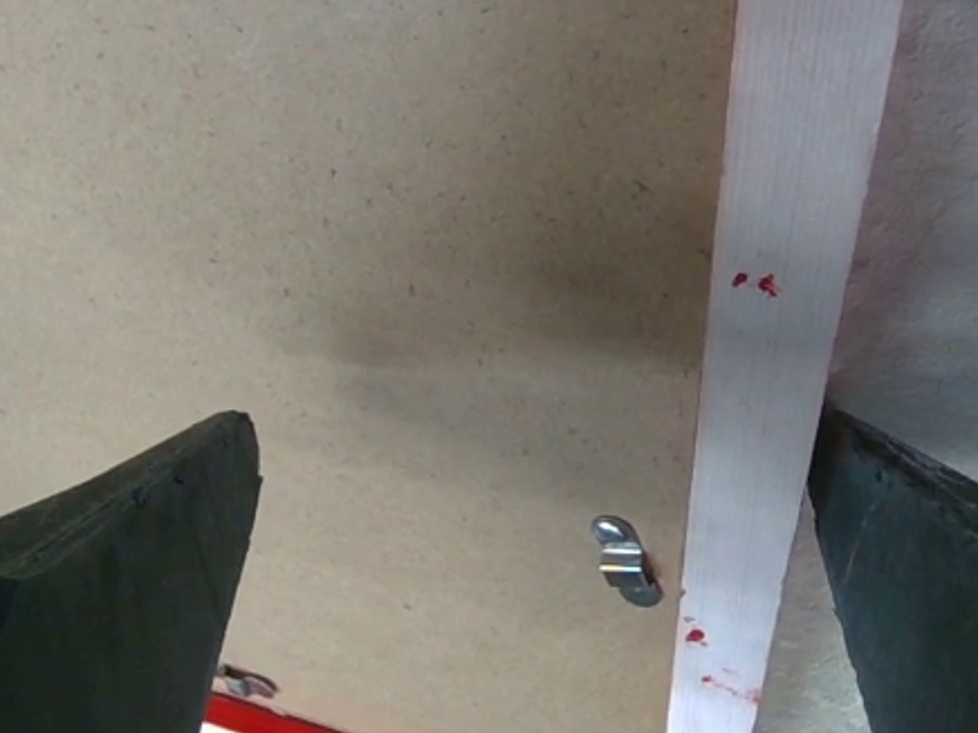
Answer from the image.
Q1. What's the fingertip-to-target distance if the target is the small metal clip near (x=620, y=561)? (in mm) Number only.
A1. 50

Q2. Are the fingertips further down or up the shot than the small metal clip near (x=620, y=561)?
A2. up

